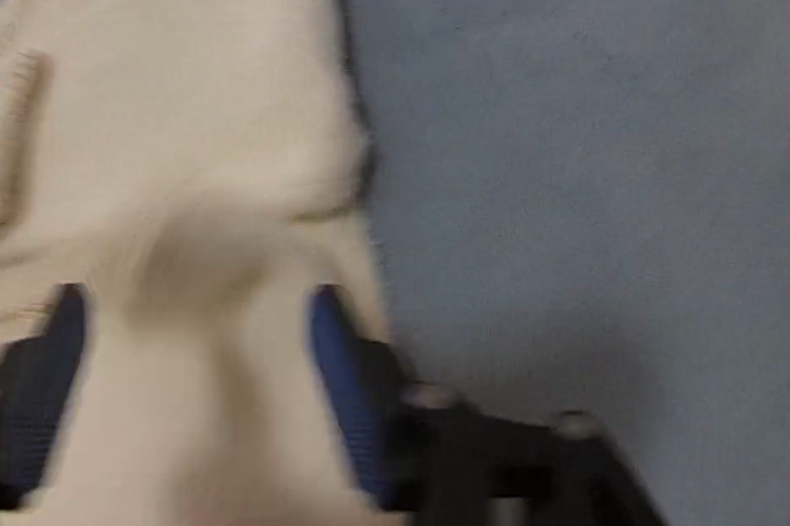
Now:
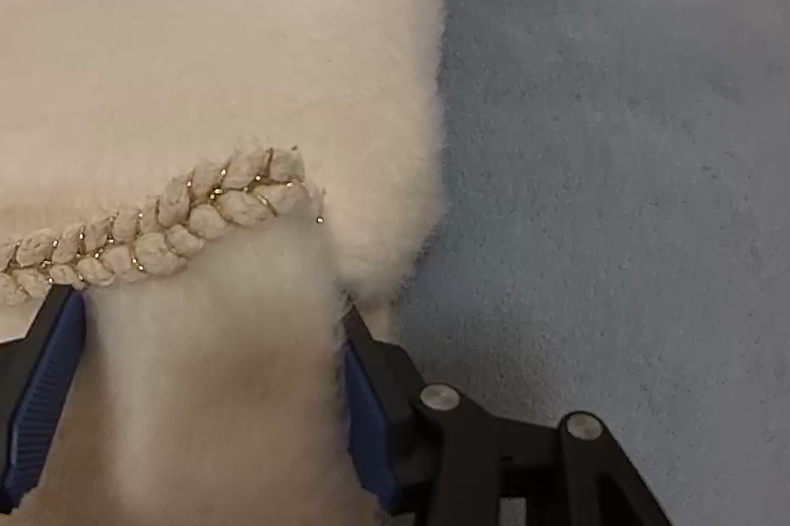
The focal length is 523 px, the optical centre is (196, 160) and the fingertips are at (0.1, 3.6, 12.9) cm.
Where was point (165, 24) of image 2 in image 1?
[171, 92]
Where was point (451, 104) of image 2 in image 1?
[362, 73]
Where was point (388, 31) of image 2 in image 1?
[302, 46]
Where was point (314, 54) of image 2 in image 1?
[263, 75]
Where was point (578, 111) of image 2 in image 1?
[461, 38]
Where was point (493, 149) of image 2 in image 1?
[401, 91]
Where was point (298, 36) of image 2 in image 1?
[252, 68]
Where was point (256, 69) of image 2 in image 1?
[232, 100]
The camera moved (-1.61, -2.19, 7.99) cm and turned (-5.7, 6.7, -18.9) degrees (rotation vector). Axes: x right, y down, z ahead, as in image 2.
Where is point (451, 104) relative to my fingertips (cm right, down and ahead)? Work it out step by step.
In image 1: (362, 73)
Lens distortion: too large to triangulate
Depth by eye ≈ 14.7 cm
Right of the camera ≈ 7.8 cm
Down from the camera ≈ -1.7 cm
From the fingertips = (right, down, depth) - fingertips = (7.8, -1.7, 14.7) - (0.1, 3.6, 12.9) = (7.7, -5.3, 1.8) cm
Between the fingers? no
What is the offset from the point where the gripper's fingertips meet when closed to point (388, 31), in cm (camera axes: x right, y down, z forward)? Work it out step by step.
In image 1: (302, 46)
Lens distortion: noticeable, but triangulation still works here
With the camera's turn undone = (302, 46) rotated by (5.7, -6.7, 18.9) degrees = (282, 25)
Parallax in x = 282 - 388 = -106 px
Pixels from centre = 282 - 196 = 86 px
Depth = (focal length × move right - pixels from centre × move ahead) / parallax = (523 × (-1.61) - 86 × 7.99) / (-106) = (-842.03 - 687.14) / (-106) = -1529.17 / (-106) = 14.4 cm
Right of the camera ≈ 5.7 cm
Down from the camera ≈ -3.8 cm
From the fingertips = (right, down, depth) - fingertips = (5.7, -3.8, 14.4) - (0.1, 3.6, 12.9) = (5.6, -7.4, 1.5) cm
Between the fingers? no
